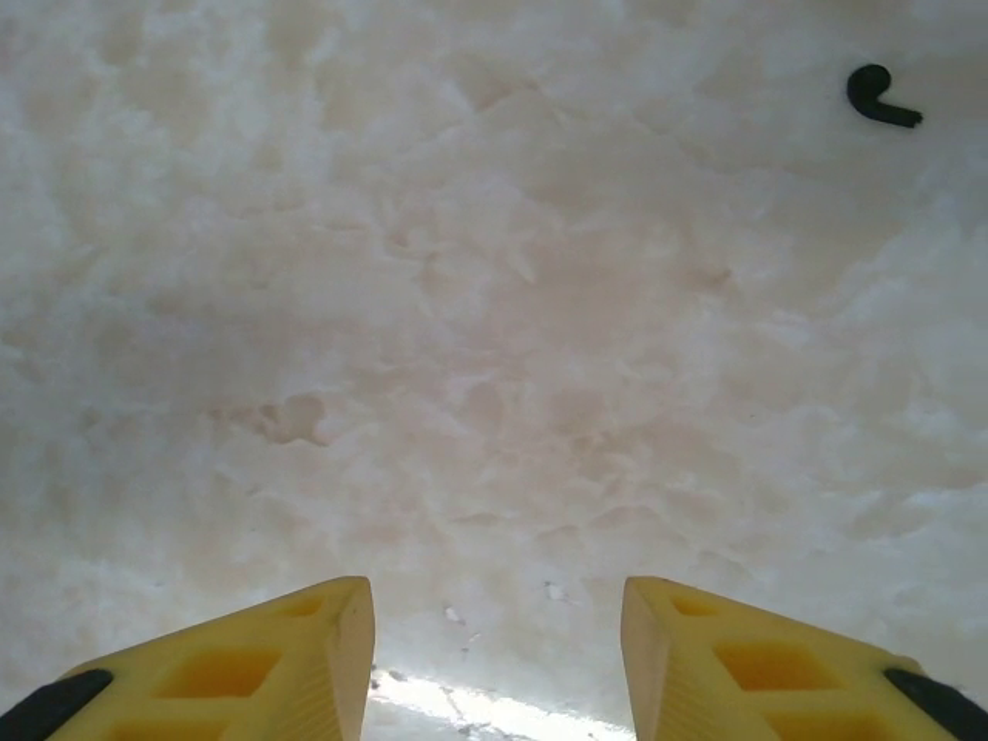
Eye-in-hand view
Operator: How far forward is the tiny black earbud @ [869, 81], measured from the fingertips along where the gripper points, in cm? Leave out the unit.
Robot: 19.8
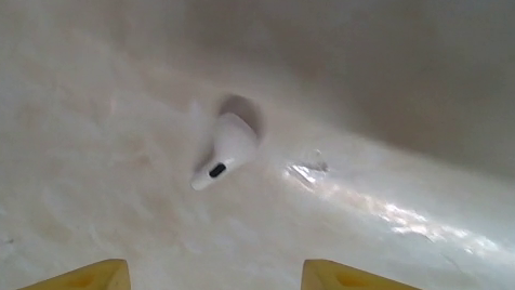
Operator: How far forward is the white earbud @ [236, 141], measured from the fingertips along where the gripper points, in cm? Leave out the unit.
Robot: 5.4
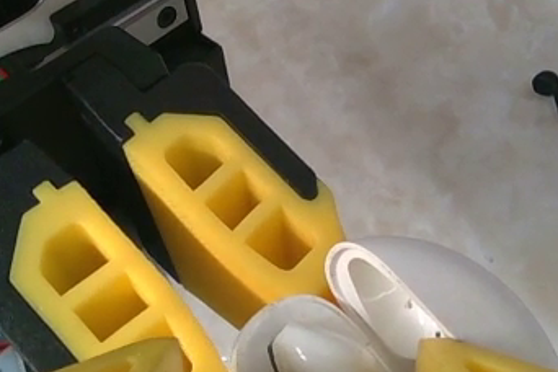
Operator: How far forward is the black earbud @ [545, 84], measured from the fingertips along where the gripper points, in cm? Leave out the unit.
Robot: 30.0
